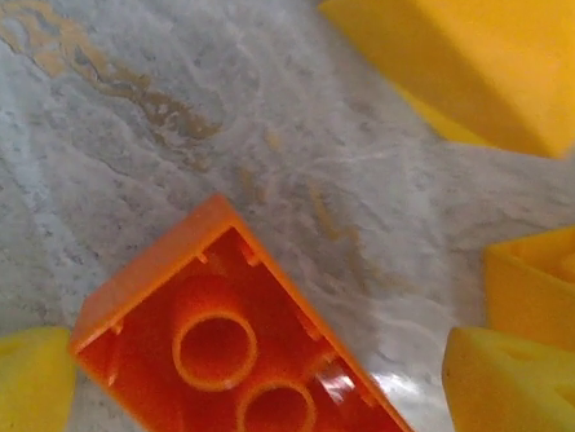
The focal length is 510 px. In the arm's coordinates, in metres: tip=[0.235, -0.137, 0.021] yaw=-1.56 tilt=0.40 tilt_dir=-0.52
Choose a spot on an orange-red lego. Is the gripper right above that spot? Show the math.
Orange-red lego: at (200, 338)
Spot straight below the gripper: (258, 356)
Error right in the picture: about -0.011 m
Error up in the picture: about 0.006 m
Picture right, in the arm's axes = (cos(yaw), sin(yaw)) = (cos(-1.56), sin(-1.56)) = (0.011, -1.000)
Picture up, in the arm's axes = (-sin(yaw), cos(yaw)) = (1.000, 0.011)
Move = error right * picture right + error up * picture up = -0.011 * (0.011, -1.000) + 0.006 * (1.000, 0.011) = (0.006, 0.011) m
Target = tip + move = (0.235, -0.137) + (0.006, 0.011) = (0.241, -0.126) m
Distance to move = sqrt(0.006^2 + 0.011^2) = 0.013 m
Lined up (within 0.02 m)? 0.013 < 0.02, so yes
